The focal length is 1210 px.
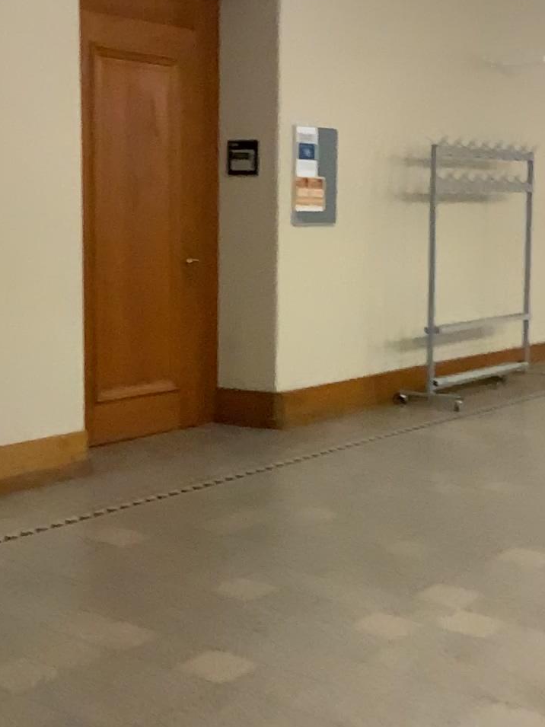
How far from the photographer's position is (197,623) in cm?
385

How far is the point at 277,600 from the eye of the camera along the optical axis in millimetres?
4071

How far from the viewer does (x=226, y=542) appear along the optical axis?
4741mm

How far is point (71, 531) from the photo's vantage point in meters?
4.88
